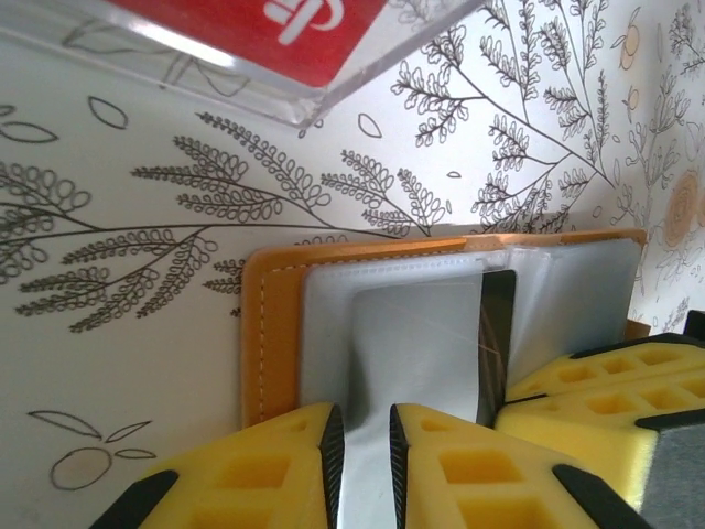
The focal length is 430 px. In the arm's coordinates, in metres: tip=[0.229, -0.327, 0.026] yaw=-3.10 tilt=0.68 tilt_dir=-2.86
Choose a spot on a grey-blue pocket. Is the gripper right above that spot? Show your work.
Grey-blue pocket: at (413, 343)
Going straight down, the gripper lands at: (354, 414)
Offset right in the image ~ 0.018 m
Offset up in the image ~ 0.012 m
Image right, in the arm's axes = (cos(yaw), sin(yaw)) = (cos(-3.10), sin(-3.10)) = (-0.999, -0.042)
Image up, in the arm's axes = (-sin(yaw), cos(yaw)) = (0.042, -0.999)
Move = offset right * image right + offset up * image up = 0.018 * (-0.999, -0.042) + 0.012 * (0.042, -0.999) = (-0.017, -0.013) m
New position = tip + move = (0.229, -0.327) + (-0.017, -0.013) = (0.212, -0.340) m
Distance to move = sqrt((-0.017)**2 + (-0.013)**2) = 0.021 m
Lined up (within 0.02 m)? 0.021 >= 0.02, so no
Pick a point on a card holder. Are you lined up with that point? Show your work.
Card holder: at (270, 332)
Going straight down, the gripper lands at: (354, 414)
Offset right in the image ~ -0.016 m
Offset up in the image ~ 0.024 m
Image right, in the arm's axes = (cos(yaw), sin(yaw)) = (cos(-3.10), sin(-3.10)) = (-0.999, -0.042)
Image up, in the arm's axes = (-sin(yaw), cos(yaw)) = (0.042, -0.999)
Move = offset right * image right + offset up * image up = -0.016 * (-0.999, -0.042) + 0.024 * (0.042, -0.999) = (0.017, -0.023) m
New position = tip + move = (0.229, -0.327) + (0.017, -0.023) = (0.246, -0.350) m
Distance to move = sqrt(0.017**2 + (-0.023)**2) = 0.029 m
Lined up (within 0.02 m)? 0.029 >= 0.02, so no
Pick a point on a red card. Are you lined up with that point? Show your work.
Red card: at (266, 27)
Going straight down, the gripper lands at: (354, 414)
Offset right in the image ~ -0.017 m
Offset up in the image ~ 0.075 m
Image right, in the arm's axes = (cos(yaw), sin(yaw)) = (cos(-3.10), sin(-3.10)) = (-0.999, -0.042)
Image up, in the arm's axes = (-sin(yaw), cos(yaw)) = (0.042, -0.999)
Move = offset right * image right + offset up * image up = -0.017 * (-0.999, -0.042) + 0.075 * (0.042, -0.999) = (0.020, -0.074) m
New position = tip + move = (0.229, -0.327) + (0.020, -0.074) = (0.249, -0.401) m
Distance to move = sqrt(0.020**2 + (-0.074)**2) = 0.077 m
Lined up (within 0.02 m)? 0.077 >= 0.02, so no
